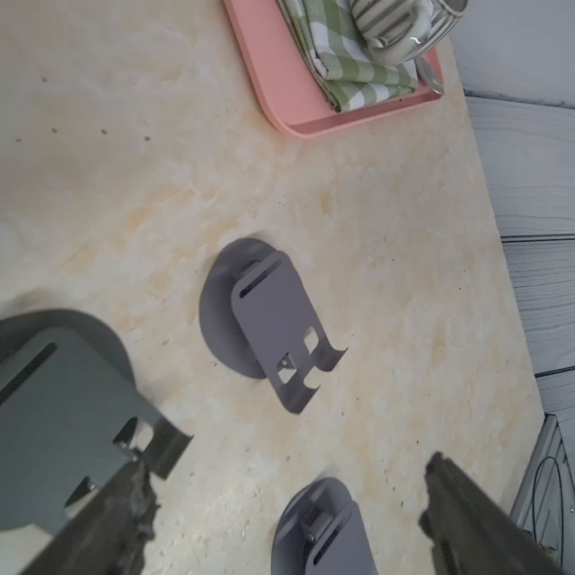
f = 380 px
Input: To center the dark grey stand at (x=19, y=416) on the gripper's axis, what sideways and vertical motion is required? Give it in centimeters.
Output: It's 10.5 centimeters to the left and 3.3 centimeters down.
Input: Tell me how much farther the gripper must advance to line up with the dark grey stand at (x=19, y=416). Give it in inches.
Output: That'd be 1.8 inches.
